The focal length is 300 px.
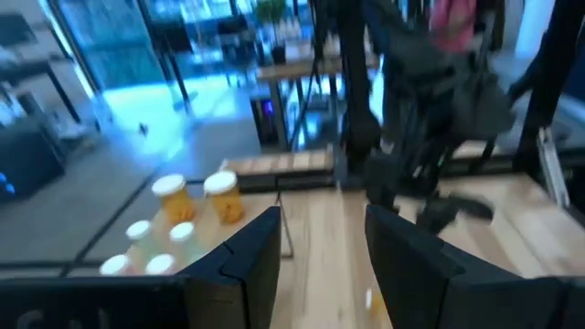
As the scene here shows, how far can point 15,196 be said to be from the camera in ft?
8.569

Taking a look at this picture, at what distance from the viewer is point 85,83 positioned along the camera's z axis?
436.7cm

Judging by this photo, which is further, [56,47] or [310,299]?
[56,47]

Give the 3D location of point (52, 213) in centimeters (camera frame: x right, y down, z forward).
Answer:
(-194.6, 36.9, 234.5)

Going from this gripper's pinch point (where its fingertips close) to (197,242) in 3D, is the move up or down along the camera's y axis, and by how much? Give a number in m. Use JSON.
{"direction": "down", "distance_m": 0.071}

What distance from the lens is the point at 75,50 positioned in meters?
4.225

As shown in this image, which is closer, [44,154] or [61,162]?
[44,154]

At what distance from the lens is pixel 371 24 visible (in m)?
0.434

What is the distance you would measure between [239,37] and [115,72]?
199.6cm

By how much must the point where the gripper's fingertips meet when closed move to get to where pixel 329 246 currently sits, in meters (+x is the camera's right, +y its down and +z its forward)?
(0.054, 0.130, 0.451)

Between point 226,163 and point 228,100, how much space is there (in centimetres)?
352.0

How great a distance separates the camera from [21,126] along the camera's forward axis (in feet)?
9.193

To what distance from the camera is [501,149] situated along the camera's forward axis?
721 millimetres

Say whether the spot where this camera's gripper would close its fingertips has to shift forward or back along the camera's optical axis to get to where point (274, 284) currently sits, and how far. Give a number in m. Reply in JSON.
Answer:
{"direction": "back", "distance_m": 0.019}

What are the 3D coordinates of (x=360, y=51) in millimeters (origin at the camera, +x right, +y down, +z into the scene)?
(126, -224, 570)

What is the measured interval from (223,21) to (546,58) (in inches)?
158.87

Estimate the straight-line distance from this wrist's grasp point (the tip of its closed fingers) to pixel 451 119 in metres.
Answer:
0.255

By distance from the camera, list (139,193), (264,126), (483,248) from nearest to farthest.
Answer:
(483,248) → (139,193) → (264,126)

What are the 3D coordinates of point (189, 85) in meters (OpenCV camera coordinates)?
(-1.559, -1.208, 4.348)

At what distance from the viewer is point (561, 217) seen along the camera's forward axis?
0.537 m

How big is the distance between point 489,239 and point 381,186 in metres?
0.287

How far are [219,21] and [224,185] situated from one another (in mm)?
4106

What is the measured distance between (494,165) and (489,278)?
74.3 cm

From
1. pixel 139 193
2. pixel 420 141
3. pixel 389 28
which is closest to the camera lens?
pixel 420 141

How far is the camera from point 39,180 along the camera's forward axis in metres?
2.751

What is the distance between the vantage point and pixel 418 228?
0.085 metres

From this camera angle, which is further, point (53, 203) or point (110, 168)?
point (110, 168)
